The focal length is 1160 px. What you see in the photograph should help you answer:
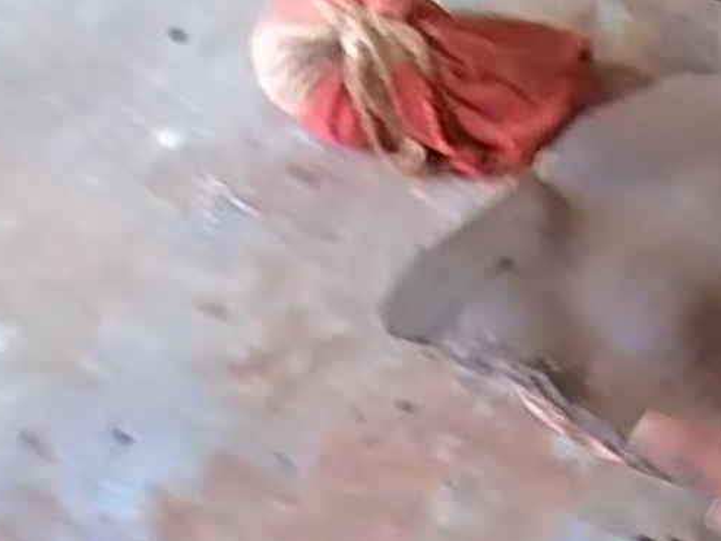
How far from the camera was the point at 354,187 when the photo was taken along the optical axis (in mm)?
899

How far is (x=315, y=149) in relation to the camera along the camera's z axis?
929mm

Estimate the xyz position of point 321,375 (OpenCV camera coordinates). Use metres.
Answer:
(-0.021, 0.069, 0.801)

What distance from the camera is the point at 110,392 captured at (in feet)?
2.696

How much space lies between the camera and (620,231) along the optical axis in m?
0.735

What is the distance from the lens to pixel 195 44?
1.057 metres

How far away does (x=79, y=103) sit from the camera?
104.1cm

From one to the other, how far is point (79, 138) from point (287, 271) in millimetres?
244

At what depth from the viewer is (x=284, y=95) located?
940 mm

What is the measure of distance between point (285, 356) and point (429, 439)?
0.126 metres

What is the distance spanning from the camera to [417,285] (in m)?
0.731

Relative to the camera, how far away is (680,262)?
2.307 feet

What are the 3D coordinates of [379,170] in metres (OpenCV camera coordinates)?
(0.019, -0.076, 0.902)

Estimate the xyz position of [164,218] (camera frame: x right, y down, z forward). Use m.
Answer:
(-0.134, -0.038, 0.921)
